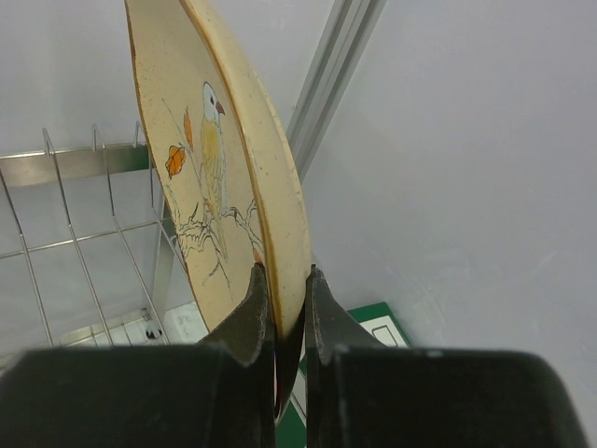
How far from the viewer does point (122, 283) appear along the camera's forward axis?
0.467 m

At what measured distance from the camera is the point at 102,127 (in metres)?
0.286

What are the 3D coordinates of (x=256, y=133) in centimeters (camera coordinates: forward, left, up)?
(9.9, 1.1, 2.5)

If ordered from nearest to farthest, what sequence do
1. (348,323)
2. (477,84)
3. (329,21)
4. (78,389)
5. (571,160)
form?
(78,389) < (348,323) < (571,160) < (477,84) < (329,21)

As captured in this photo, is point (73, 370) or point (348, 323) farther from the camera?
point (348, 323)

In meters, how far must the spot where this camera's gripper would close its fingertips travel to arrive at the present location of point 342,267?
0.291

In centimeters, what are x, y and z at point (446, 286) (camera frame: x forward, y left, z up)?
(32.5, -13.4, -5.5)

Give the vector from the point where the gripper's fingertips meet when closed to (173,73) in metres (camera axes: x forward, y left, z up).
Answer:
(0.025, 0.058, 0.094)

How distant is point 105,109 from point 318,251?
281 millimetres

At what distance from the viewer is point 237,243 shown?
17.8cm

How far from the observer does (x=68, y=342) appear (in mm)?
496

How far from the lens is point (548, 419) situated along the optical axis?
30 mm

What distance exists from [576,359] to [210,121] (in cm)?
28.8

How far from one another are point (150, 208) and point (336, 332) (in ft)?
1.144

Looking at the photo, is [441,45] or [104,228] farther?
[104,228]

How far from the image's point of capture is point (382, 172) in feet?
1.162

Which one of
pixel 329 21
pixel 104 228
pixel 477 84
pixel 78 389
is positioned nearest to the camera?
pixel 78 389

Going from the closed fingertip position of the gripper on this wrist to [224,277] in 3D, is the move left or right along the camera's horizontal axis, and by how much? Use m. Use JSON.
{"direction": "left", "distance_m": 0.039}

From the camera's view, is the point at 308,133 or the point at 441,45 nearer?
the point at 441,45

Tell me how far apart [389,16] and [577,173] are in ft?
0.638

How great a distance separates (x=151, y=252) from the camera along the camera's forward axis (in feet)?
1.470

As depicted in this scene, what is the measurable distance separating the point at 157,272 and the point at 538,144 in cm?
43.0

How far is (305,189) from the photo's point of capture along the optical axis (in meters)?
0.454

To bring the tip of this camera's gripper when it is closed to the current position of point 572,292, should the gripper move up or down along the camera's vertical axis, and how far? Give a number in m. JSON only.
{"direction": "down", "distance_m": 0.025}

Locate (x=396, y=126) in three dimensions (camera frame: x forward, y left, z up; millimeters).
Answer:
(330, -91, 89)

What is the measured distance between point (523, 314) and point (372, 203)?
16.3 cm

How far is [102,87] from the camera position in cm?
26.3
